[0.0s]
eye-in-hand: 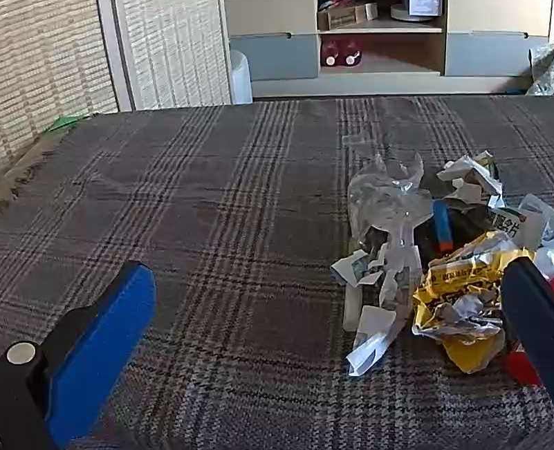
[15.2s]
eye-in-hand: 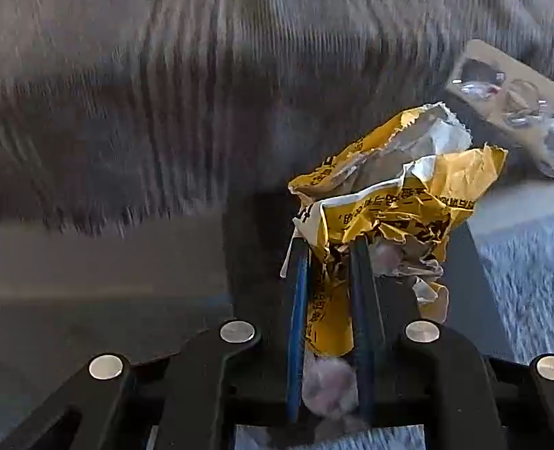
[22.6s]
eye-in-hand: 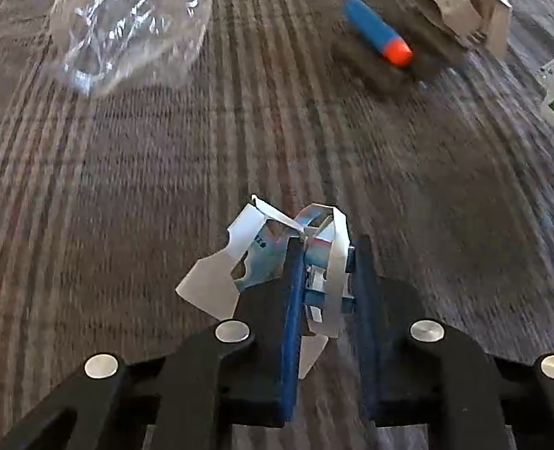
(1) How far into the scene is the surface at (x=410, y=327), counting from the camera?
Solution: about 8.0cm
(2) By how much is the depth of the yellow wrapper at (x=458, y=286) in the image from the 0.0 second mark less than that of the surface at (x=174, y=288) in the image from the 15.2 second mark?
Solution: 23.2cm
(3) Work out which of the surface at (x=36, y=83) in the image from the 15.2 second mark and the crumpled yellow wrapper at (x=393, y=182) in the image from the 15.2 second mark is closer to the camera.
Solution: the crumpled yellow wrapper at (x=393, y=182) in the image from the 15.2 second mark
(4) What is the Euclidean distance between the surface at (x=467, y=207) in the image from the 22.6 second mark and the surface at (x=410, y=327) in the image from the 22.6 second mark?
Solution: about 9.5cm
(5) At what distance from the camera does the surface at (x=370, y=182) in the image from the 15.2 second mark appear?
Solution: about 12.5cm
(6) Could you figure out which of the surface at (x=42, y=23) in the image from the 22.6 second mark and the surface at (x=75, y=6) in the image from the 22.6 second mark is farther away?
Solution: the surface at (x=42, y=23) in the image from the 22.6 second mark
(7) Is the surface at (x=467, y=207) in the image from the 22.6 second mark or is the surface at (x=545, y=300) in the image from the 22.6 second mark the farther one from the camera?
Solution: the surface at (x=467, y=207) in the image from the 22.6 second mark
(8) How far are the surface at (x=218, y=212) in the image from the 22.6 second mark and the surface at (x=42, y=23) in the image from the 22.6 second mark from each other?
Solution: about 20.7cm
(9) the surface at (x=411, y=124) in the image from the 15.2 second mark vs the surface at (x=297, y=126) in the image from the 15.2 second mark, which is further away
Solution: the surface at (x=297, y=126) in the image from the 15.2 second mark
